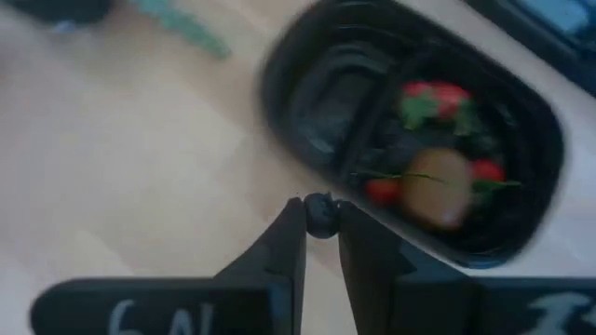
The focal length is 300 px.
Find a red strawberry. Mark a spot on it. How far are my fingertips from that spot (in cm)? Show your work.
Where the fingertips would meet: at (327, 219), depth ≈ 10.9 cm
Red strawberry: at (382, 187), depth ≈ 23.1 cm
Forward = object depth - fingertip depth = 23.1 - 10.9 = 12.2 cm
Right of the fingertips ≈ 5.4 cm
Down from the fingertips ≈ -0.3 cm
Straight-line distance = sqrt(forward^2 + right^2 + down^2) = sqrt(12.2^2 + 5.4^2 + (-0.3)^2) = 13.3 cm
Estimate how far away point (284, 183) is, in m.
0.25
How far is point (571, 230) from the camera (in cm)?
26.7
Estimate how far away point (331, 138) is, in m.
0.25
